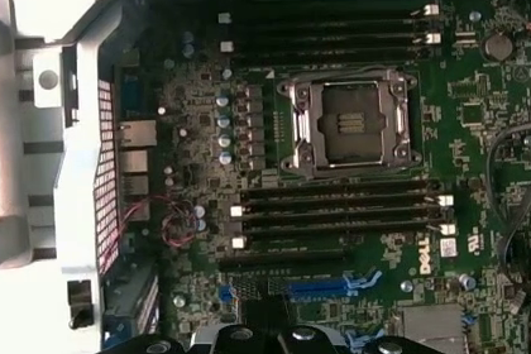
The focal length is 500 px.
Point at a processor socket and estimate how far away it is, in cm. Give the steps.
Location: (349, 119)
Edges: (294, 126), (408, 121)
Size in pixels = √((408 − 294)² + (126 − 121)²) = 114 px
Real size ≈ 8.3 cm
Depth = focal length × real size / size in pixels = 500 × 8.3 / 114 = 36.4 cm
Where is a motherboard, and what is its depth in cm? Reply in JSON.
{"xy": [310, 172], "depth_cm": 36.0}
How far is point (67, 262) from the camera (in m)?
0.21
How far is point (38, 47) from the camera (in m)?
0.38
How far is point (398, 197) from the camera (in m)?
0.36
